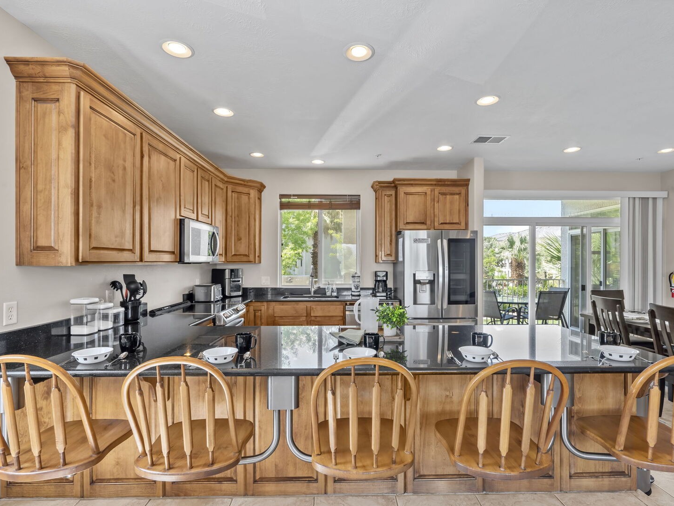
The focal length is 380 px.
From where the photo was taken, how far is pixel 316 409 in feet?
4.58

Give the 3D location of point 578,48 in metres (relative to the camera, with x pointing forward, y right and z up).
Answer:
(2.11, 1.37, 1.16)

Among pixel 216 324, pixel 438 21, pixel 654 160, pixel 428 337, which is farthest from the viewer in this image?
pixel 654 160

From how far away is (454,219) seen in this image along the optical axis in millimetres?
4605

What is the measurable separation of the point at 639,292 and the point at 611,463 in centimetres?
391

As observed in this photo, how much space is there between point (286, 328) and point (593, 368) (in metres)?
1.78

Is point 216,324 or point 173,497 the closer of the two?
point 173,497

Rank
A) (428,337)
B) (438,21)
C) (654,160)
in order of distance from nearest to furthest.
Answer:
1. (438,21)
2. (428,337)
3. (654,160)

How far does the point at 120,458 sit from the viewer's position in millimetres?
2060

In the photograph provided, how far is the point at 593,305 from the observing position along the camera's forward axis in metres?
3.88

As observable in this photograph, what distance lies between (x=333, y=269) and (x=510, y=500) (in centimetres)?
350

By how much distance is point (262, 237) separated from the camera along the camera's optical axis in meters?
5.15

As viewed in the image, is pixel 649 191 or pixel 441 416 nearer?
pixel 441 416

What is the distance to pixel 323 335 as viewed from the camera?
2.37m

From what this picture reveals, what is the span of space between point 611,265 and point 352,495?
4.99 m

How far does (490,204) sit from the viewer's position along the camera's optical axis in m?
5.17

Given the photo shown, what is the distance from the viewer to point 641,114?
3.04 m

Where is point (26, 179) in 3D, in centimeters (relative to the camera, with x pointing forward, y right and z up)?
(199, -159, 38)

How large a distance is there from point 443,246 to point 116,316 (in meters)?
3.26

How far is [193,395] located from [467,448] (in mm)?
1369

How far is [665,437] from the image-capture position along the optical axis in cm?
163

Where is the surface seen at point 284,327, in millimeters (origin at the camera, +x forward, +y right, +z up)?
(2676, -364, -526)

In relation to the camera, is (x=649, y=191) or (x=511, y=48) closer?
(x=511, y=48)
